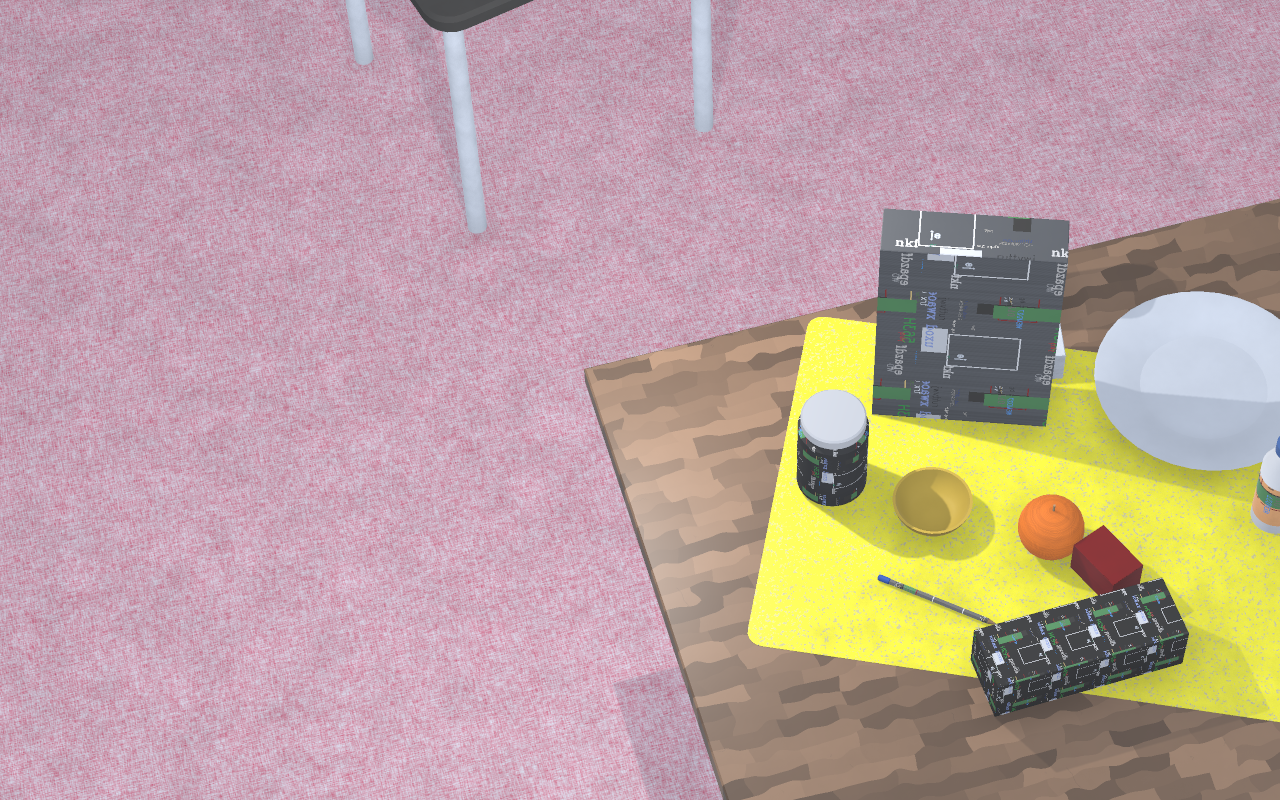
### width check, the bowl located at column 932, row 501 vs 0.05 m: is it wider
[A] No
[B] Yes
B

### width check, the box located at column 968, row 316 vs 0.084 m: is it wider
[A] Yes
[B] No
A

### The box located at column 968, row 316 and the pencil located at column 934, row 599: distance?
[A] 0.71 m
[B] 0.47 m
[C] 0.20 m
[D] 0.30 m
D

